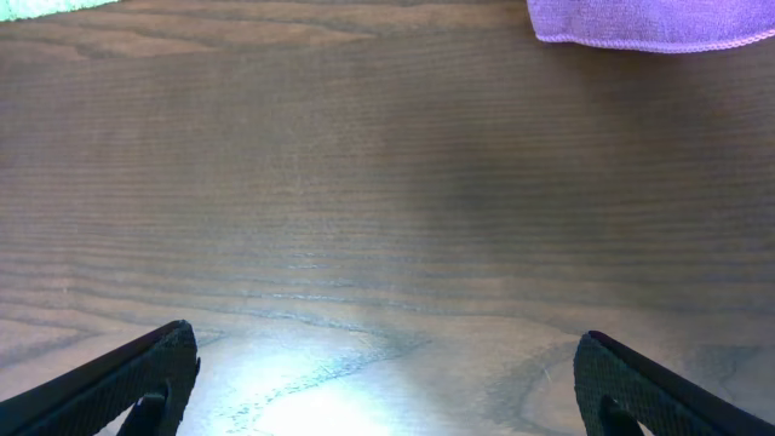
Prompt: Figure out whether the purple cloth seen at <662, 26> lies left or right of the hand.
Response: right

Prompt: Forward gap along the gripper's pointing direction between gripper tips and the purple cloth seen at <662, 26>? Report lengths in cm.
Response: approximately 16 cm

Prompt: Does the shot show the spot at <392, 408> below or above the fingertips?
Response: below

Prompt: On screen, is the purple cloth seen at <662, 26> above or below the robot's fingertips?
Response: above

